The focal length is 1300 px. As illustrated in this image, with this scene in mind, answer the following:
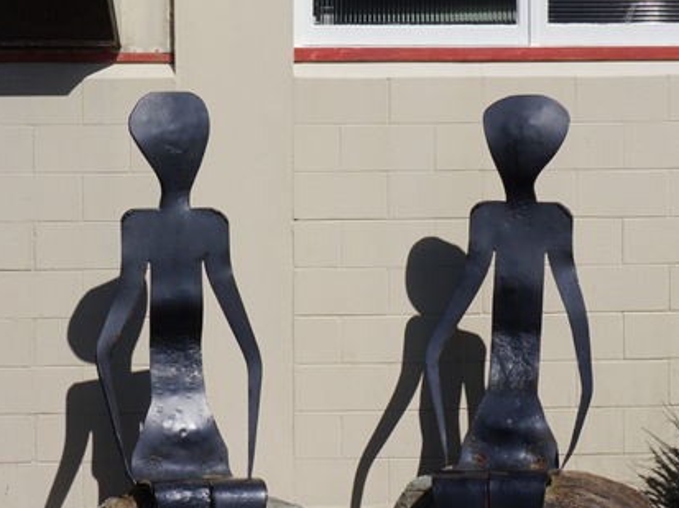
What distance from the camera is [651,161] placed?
6.47 m

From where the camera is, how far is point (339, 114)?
252 inches

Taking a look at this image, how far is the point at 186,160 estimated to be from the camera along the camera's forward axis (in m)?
5.50

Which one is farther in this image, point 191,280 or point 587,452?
point 587,452

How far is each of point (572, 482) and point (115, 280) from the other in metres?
2.40

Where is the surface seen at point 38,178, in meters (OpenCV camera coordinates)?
(-1.46, -0.37, 6.35)

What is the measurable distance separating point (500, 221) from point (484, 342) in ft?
3.19

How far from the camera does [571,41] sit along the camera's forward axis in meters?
6.54

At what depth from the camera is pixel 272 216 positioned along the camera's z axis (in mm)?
6367

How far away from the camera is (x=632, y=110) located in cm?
645

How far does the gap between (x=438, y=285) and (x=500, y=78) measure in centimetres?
107

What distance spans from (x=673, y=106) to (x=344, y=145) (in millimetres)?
1651

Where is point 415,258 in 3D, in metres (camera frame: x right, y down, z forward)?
(0.37, 0.02, 6.42)

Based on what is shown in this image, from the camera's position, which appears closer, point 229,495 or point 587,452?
point 229,495

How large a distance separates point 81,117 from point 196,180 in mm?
634

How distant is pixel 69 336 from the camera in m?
6.37

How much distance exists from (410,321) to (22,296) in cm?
190

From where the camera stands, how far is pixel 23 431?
639cm

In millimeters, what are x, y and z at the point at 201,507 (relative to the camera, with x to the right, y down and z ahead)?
(-538, 986, 5105)

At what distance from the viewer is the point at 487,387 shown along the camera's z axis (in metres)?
5.87
